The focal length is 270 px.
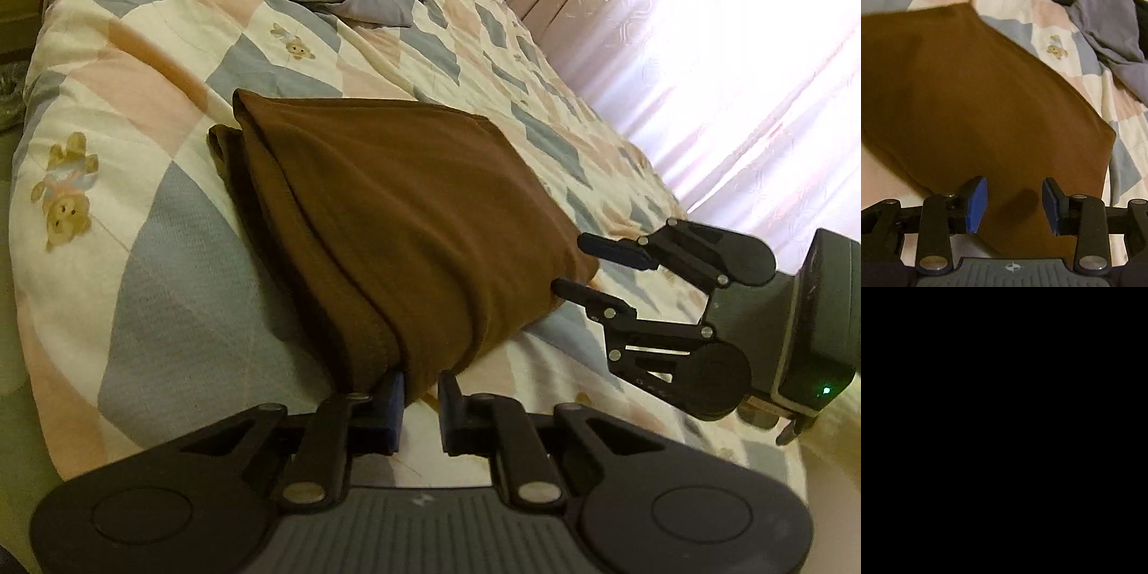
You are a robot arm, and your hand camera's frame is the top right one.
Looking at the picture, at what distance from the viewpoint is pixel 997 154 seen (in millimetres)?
163

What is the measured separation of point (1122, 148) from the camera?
1.221 feet

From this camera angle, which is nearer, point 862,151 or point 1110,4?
point 862,151

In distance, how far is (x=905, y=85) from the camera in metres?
0.157

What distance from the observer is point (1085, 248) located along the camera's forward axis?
0.065m

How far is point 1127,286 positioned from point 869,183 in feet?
0.454

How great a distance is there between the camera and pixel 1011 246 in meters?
0.144

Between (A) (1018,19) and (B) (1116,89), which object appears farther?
(B) (1116,89)

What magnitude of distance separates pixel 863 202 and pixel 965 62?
0.121 m

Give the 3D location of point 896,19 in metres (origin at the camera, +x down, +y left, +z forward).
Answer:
(-0.096, 0.087, 0.183)

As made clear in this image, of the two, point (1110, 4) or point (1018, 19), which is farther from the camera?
point (1110, 4)

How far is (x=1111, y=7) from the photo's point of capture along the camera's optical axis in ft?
1.889

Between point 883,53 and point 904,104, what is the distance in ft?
0.125

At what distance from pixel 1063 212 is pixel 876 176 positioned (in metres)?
0.108

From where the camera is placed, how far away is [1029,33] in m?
0.385

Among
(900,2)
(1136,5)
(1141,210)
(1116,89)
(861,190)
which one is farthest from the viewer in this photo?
(1136,5)

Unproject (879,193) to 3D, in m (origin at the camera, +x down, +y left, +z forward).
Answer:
(0.030, 0.071, 0.140)

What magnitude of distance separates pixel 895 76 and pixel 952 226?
0.109 m

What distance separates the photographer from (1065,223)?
3.72 inches

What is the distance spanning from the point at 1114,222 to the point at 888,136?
13.3 cm

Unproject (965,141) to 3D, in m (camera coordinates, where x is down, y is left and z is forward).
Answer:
(-0.001, 0.024, 0.163)

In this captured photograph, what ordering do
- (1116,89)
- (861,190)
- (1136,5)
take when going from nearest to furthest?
(861,190) < (1116,89) < (1136,5)

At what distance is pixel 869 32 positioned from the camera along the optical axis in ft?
0.509
